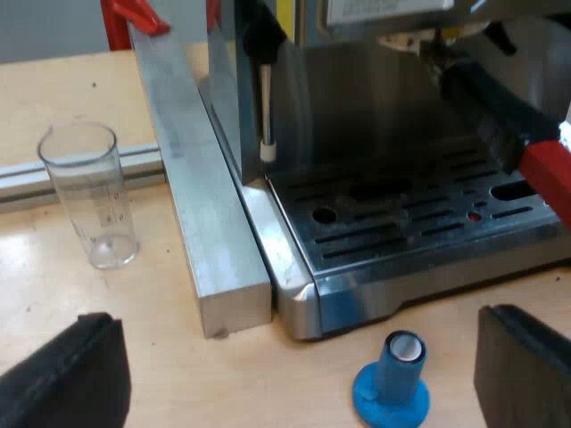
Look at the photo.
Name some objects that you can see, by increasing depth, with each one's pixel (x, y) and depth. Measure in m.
1. red clamp: [545, 165], 0.245 m
2. blue plastic tamper: [390, 391], 0.338 m
3. clear plastic measuring cup: [81, 160], 0.416 m
4. silver espresso machine: [366, 195], 0.434 m

